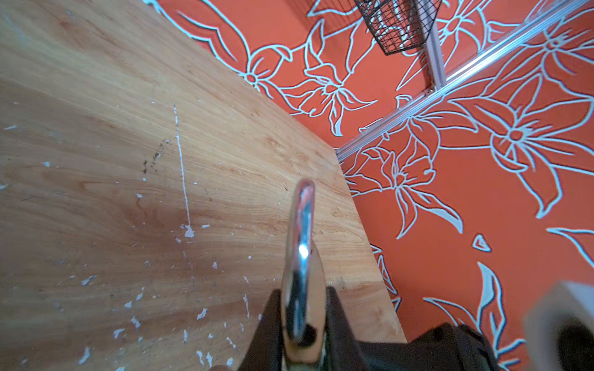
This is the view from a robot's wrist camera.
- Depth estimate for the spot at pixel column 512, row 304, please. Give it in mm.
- 487 millimeters
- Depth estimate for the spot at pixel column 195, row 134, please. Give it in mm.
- 300 millimeters
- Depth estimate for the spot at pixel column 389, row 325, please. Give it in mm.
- 495 millimeters
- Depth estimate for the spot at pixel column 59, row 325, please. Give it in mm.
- 142 millimeters
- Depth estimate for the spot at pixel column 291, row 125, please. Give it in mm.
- 586 millimeters
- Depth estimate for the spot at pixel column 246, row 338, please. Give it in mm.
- 230 millimeters
